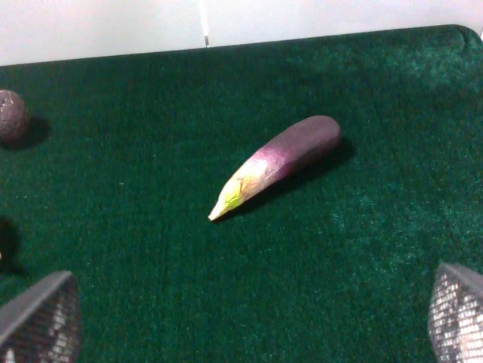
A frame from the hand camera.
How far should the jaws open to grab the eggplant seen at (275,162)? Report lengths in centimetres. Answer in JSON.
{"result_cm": 3.9}
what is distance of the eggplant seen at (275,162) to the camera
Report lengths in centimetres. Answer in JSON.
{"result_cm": 46.7}
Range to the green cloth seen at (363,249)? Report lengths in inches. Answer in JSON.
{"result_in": 17.2}
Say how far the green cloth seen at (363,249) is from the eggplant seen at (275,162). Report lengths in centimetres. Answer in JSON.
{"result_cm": 12.0}
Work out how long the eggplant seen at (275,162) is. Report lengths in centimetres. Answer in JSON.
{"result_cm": 15.0}
